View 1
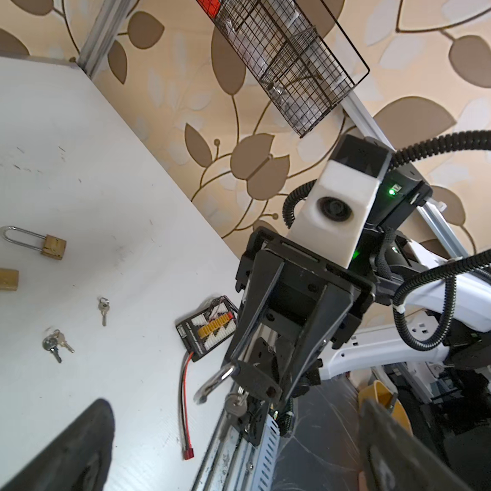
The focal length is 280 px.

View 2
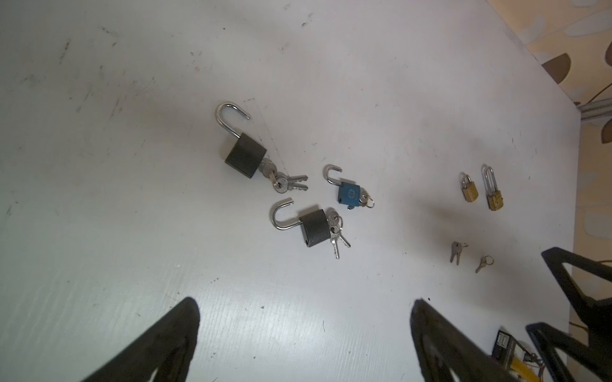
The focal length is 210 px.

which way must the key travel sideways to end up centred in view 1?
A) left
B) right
B)
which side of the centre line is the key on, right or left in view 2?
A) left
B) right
B)
